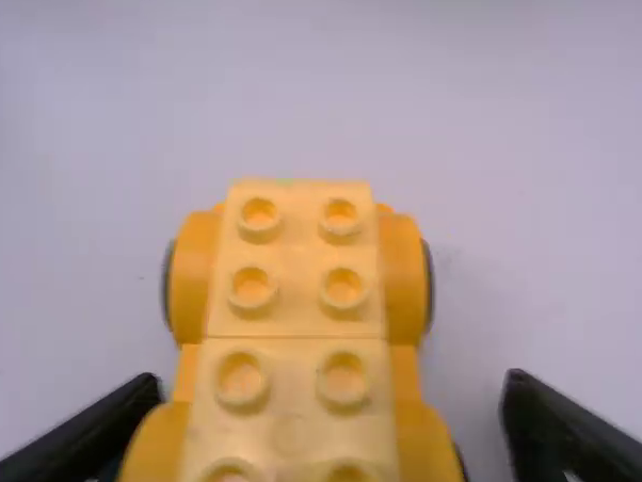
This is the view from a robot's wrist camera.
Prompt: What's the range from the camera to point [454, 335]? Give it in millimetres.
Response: About 113 millimetres

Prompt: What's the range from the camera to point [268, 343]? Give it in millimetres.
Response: About 70 millimetres

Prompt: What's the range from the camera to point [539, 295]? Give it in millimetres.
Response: About 121 millimetres

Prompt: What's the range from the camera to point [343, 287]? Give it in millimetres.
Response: About 77 millimetres

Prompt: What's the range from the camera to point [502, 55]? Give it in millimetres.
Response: About 192 millimetres

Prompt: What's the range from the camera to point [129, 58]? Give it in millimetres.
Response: About 183 millimetres

